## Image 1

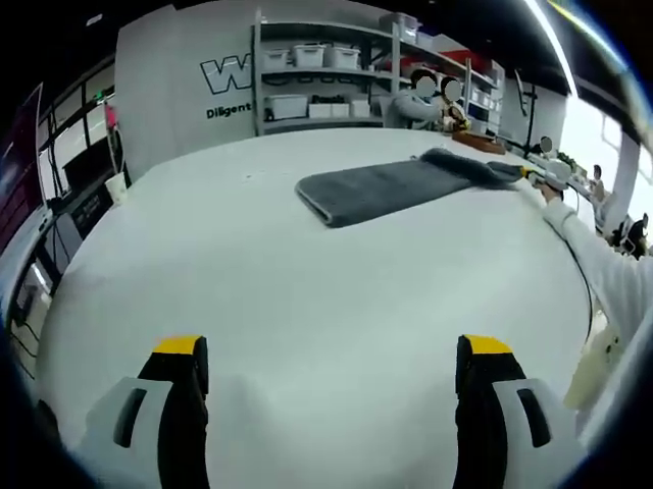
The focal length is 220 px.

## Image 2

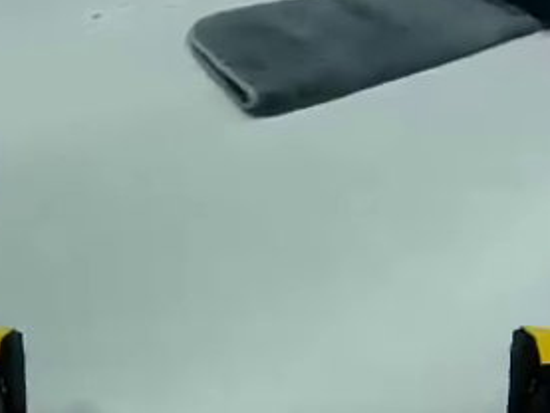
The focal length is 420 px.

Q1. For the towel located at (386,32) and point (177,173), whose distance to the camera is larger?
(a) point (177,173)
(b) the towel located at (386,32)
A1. (b) the towel located at (386,32)

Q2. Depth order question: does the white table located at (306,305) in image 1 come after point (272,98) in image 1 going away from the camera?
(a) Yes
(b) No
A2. (b) No

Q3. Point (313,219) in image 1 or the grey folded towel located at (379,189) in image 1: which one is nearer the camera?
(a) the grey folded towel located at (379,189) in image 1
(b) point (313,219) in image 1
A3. (b) point (313,219) in image 1

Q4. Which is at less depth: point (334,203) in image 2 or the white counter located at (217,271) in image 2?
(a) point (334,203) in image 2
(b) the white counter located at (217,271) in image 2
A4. (b) the white counter located at (217,271) in image 2

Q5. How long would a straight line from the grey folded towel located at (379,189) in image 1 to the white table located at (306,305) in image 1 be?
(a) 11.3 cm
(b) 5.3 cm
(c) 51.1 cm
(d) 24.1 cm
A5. (d) 24.1 cm

